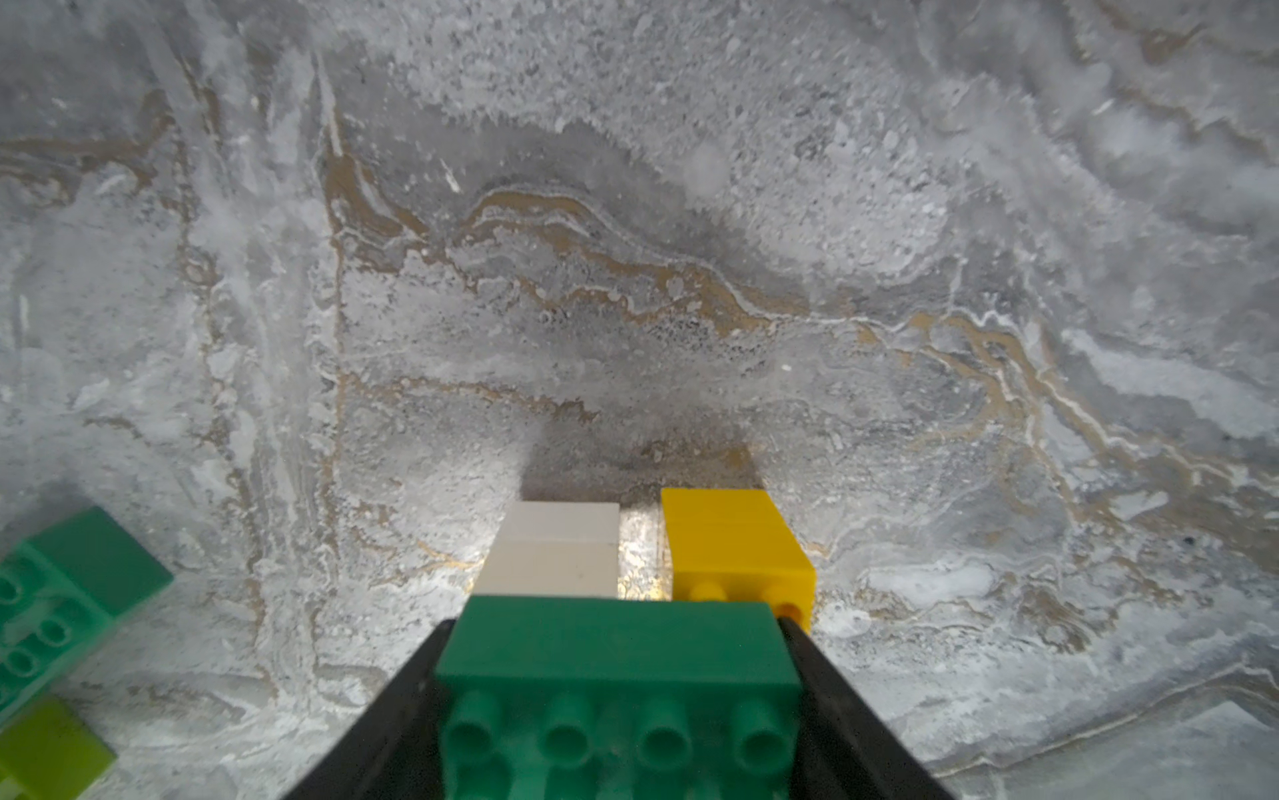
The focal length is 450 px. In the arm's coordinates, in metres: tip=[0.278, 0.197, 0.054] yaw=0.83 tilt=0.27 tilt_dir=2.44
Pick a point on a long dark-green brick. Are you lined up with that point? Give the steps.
Long dark-green brick: pixel (617, 692)
Where the gripper would land: (623, 646)
Offset right in the picture ≈ -0.001 m
Offset up in the picture ≈ 0.010 m (measured in the arm's xy plane; from this camera angle, the point appears below the landing spot)
Picture right, in the arm's axes = (cos(yaw), sin(yaw)) = (cos(0.83), sin(0.83)) = (0.675, 0.738)
Picture up, in the arm's axes = (-sin(yaw), cos(yaw)) = (-0.738, 0.675)
Move = offset right · picture right + offset up · picture up = -0.001 · (0.675, 0.738) + 0.010 · (-0.738, 0.675) = (-0.008, 0.006) m
Goal = tip + move = (0.278, 0.197) + (-0.008, 0.006) = (0.270, 0.203) m
Distance to move = √((-0.008)² + 0.006²) = 0.010 m
Lined up (within 0.02 m)? 0.010 < 0.02, so yes
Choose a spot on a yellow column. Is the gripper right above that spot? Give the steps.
Yellow column: pixel (733, 547)
Where the gripper would land: (623, 646)
Offset right in the picture ≈ 0.025 m
Offset up in the picture ≈ 0.015 m
Picture right, in the arm's axes = (cos(yaw), sin(yaw)) = (cos(0.83), sin(0.83)) = (0.675, 0.738)
Picture up, in the arm's axes = (-sin(yaw), cos(yaw)) = (-0.738, 0.675)
Move = offset right · picture right + offset up · picture up = 0.025 · (0.675, 0.738) + 0.015 · (-0.738, 0.675) = (0.006, 0.029) m
Goal = tip + move = (0.278, 0.197) + (0.006, 0.029) = (0.284, 0.226) m
Distance to move = √(0.006² + 0.029²) = 0.030 m
Lined up (within 0.02 m)? 0.030 ≥ 0.02, so no
